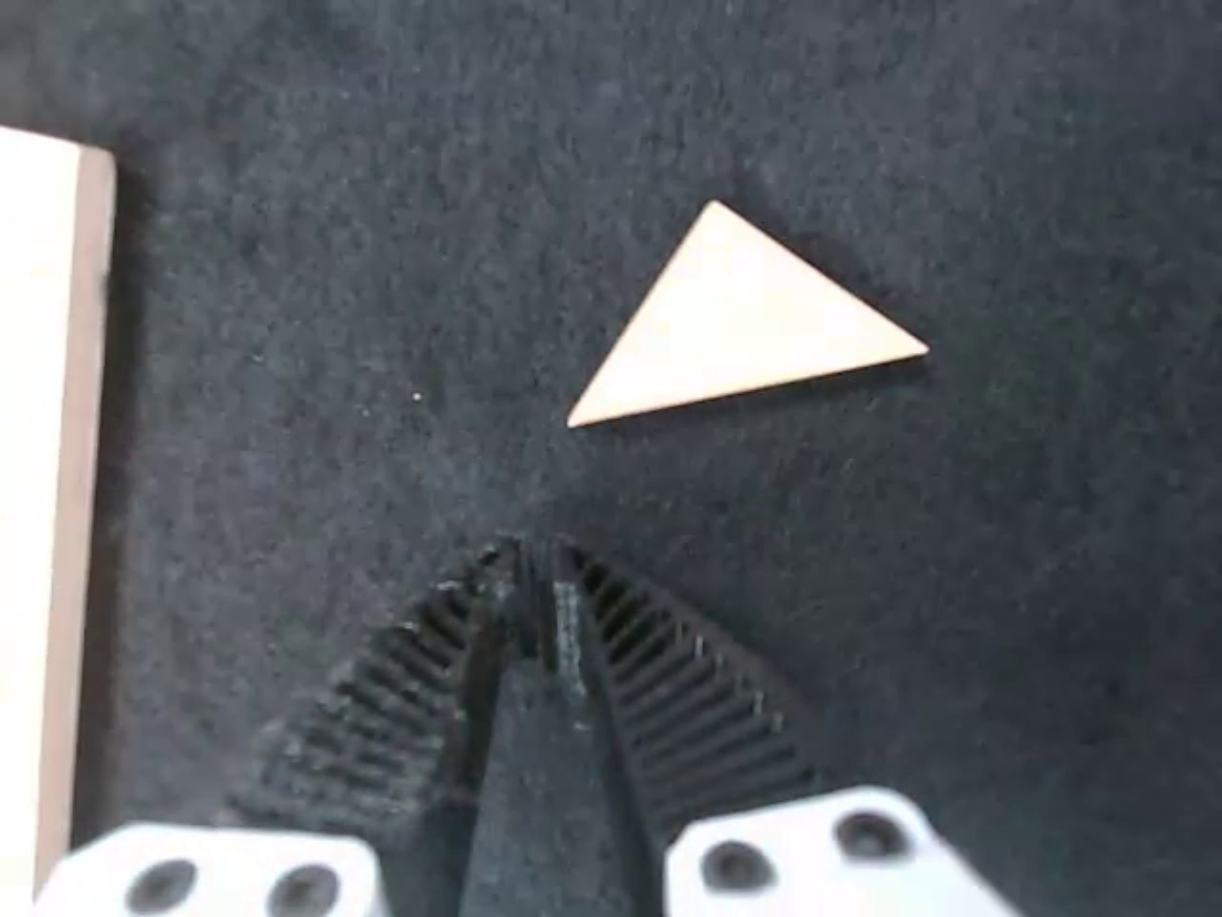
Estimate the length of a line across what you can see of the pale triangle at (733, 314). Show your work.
True span ≈ 2.5 cm
Endpoints: (711, 204), (749, 389)
Apparent span = √((749 - 711)² + (389 - 204)²) = 189 px
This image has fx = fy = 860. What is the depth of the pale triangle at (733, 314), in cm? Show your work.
Depth = focal length · true span / apparent span = 860 · 2.5 / 189 = 11.4 cm
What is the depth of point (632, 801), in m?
0.088
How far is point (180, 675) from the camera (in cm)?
13.1
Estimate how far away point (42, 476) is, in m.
0.123
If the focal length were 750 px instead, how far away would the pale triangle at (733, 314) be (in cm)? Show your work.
Depth = focal length · true span / apparent span = 750 · 2.5 / 189 = 9.9 cm
